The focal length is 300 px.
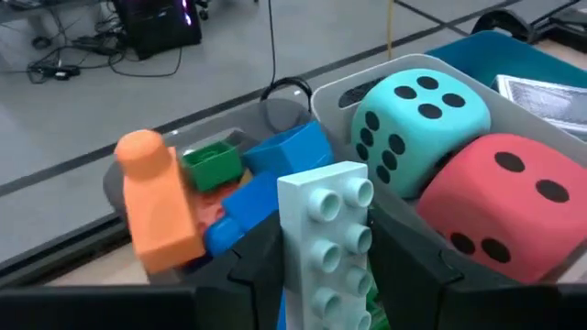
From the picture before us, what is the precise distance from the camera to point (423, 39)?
2217 mm

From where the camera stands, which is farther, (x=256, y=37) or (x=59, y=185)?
(x=256, y=37)

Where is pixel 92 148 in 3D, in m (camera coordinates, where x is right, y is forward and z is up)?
(-1.003, 1.449, 0.093)

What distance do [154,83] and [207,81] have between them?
321 millimetres

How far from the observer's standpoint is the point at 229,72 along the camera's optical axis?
1876 millimetres

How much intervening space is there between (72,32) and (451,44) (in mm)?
2661

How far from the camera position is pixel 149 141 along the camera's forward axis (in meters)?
0.16

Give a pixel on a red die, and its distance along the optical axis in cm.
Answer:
[500, 202], 16.8 cm

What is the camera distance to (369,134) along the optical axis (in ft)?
0.81

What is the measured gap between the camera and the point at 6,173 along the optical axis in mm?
1355

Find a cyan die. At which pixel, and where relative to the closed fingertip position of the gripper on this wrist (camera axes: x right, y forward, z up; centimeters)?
(417, 119), offset (7.7, 10.1, 5.3)

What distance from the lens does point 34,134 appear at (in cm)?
151.4

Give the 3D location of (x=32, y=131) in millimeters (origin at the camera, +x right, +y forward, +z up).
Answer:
(-1371, 1529, 189)

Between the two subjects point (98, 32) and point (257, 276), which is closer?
point (257, 276)

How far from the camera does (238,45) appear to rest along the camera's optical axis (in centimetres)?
210.1

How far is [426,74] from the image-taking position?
0.791 ft

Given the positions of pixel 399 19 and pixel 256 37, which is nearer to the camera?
pixel 256 37

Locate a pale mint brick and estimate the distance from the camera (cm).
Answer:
(327,233), 9.2 cm

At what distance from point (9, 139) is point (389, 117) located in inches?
78.08

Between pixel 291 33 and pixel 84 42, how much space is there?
1.44 m
